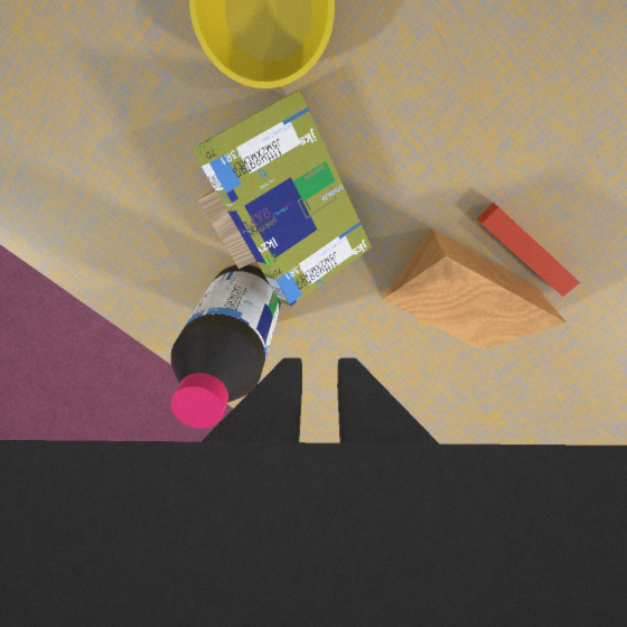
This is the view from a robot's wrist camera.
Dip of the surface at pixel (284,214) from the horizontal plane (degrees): 35
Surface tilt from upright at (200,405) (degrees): 90
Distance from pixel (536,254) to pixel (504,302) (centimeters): 5.3
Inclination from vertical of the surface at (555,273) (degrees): 90
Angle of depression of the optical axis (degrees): 62
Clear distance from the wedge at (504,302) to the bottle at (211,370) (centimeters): 8.4
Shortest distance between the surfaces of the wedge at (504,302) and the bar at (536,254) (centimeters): 0.8
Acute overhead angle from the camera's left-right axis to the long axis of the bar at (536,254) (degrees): 39
